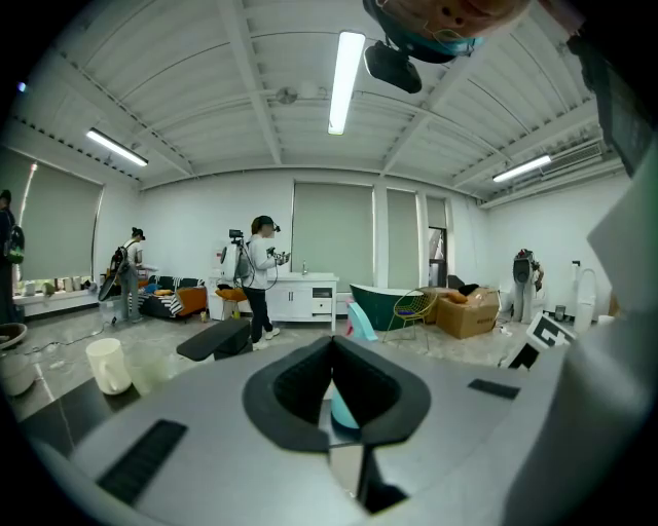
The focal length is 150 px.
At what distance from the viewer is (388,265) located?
2721mm

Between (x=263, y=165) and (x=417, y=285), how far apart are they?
3.621 meters

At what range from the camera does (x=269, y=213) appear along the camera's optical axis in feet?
8.288

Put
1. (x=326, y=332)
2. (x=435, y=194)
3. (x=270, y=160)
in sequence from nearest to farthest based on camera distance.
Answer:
(x=326, y=332)
(x=270, y=160)
(x=435, y=194)

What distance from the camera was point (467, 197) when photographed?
9.162 ft

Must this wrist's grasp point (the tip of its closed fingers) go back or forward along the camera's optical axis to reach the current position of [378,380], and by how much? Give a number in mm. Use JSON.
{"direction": "back", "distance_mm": 43}

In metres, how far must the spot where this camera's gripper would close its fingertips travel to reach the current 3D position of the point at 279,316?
2.157

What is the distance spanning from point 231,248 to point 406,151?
2.842 meters

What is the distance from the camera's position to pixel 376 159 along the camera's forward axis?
237.8cm

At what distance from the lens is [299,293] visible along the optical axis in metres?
2.052

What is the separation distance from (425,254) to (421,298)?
43.71 inches

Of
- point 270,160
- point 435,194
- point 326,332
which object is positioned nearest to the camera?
point 326,332

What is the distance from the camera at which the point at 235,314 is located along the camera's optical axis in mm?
2247

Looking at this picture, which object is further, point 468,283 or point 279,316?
point 468,283

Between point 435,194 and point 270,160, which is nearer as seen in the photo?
point 270,160

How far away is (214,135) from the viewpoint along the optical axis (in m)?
1.581

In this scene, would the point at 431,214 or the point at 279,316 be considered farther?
the point at 431,214

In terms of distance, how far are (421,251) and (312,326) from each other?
2.428m

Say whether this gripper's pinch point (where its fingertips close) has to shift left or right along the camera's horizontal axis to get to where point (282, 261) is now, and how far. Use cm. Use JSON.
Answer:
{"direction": "left", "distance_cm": 52.0}

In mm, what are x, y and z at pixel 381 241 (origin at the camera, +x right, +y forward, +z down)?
(955, 2694, -359)

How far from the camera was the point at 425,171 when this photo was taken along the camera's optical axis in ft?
8.133

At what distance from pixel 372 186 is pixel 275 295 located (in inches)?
100.73

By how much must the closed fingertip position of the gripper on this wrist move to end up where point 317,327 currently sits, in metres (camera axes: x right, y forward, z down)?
(-0.178, 2.037, 0.899)

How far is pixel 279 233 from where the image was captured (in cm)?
253.9

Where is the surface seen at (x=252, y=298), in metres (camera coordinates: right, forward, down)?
(-0.799, 1.505, 0.384)

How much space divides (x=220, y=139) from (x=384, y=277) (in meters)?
3.549

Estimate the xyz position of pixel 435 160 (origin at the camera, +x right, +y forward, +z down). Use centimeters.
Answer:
(186.3, 211.1, -177.4)
